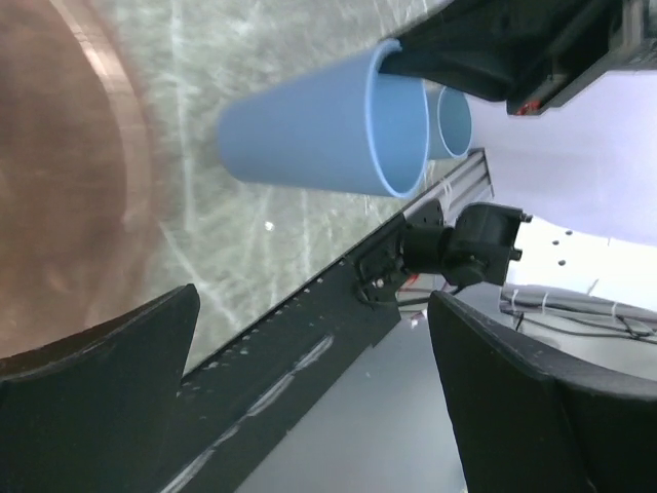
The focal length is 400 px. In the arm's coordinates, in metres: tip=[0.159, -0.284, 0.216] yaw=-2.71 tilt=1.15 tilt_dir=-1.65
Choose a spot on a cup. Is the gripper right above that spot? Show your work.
Cup: pixel (308, 134)
Going straight down, the gripper lands at: (113, 278)
Error right in the image ≈ 0.050 m
Error up in the image ≈ 0.086 m
Image right, in the arm's axes = (cos(yaw), sin(yaw)) = (cos(-2.71), sin(-2.71)) = (-0.908, -0.418)
Image up, in the arm's axes = (-sin(yaw), cos(yaw)) = (0.418, -0.908)
Move = error right × image right + error up × image up = 0.050 × (-0.908, -0.418) + 0.086 × (0.418, -0.908) = (-0.009, -0.099) m
Goal = tip + move = (0.159, -0.284) + (-0.009, -0.099) = (0.150, -0.383) m
Length of the move = √((-0.009)² + (-0.099)²) = 0.099 m
Lined up (within 0.02 m)? 0.099 ≥ 0.02, so no
